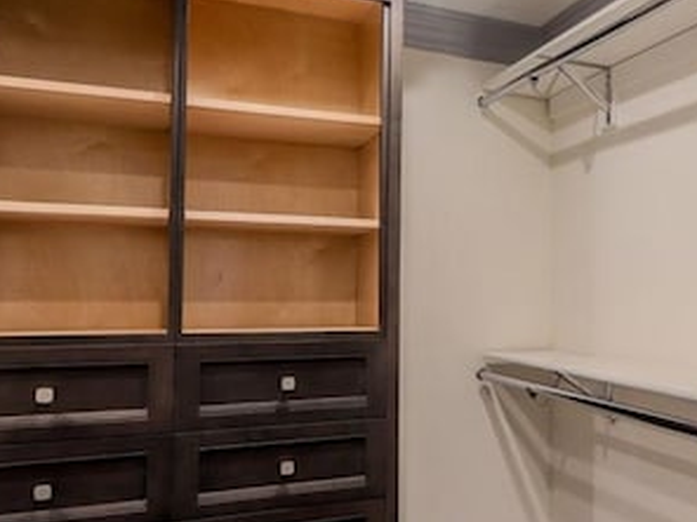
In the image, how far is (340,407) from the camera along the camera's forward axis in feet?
7.25

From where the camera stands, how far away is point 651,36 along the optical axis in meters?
2.06

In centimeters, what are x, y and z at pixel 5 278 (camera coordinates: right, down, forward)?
(-99, 5, 238)

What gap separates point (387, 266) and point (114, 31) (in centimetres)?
116

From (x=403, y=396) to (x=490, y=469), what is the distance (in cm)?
49

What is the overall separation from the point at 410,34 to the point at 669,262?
1.33 meters

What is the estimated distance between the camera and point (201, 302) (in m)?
2.51

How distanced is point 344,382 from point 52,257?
0.97m

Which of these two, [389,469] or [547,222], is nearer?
[389,469]

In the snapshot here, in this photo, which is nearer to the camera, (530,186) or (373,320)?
(373,320)

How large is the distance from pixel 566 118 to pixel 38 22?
1.84 meters

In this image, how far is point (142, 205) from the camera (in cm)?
248

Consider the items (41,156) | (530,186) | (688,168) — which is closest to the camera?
(688,168)

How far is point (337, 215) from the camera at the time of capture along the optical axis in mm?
2624

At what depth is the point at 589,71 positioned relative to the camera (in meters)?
2.44

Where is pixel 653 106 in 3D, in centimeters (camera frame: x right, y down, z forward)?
(100, -51, 219)

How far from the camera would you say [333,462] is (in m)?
2.21

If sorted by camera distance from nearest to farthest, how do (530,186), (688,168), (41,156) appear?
(688,168), (41,156), (530,186)

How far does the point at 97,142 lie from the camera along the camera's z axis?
96.6 inches

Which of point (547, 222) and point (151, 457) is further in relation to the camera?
point (547, 222)

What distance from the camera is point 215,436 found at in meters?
2.13

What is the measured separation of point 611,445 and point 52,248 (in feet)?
6.38

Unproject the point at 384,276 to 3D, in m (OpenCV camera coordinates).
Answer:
(0.12, 0.05, 2.25)
